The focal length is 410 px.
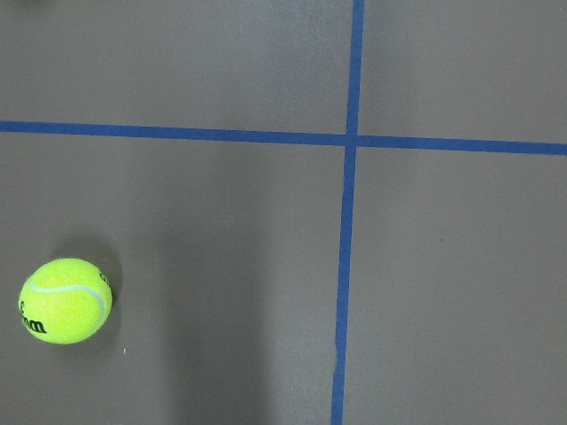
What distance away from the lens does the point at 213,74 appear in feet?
1.208

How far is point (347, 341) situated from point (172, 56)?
0.988 ft

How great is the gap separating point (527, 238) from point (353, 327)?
0.563ft

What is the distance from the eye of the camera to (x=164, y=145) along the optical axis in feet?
1.212

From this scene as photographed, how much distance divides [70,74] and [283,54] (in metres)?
0.195

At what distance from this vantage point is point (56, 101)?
0.373 metres

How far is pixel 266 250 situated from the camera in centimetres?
36.6

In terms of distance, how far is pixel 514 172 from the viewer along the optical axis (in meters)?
0.359

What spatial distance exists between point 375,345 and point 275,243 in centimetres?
12.7

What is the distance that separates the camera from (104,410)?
371mm

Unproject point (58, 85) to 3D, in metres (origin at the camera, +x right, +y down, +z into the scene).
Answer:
(-0.206, -0.115, 0.373)

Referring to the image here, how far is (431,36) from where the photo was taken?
14.23 inches

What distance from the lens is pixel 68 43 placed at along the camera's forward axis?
37.3 centimetres

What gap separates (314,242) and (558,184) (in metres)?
0.220

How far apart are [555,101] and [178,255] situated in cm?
36.1

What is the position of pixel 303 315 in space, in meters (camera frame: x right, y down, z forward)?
(0.018, 0.094, 0.365)

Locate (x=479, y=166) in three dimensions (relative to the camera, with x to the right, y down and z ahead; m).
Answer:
(0.173, -0.039, 0.360)

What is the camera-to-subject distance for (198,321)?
0.368 meters
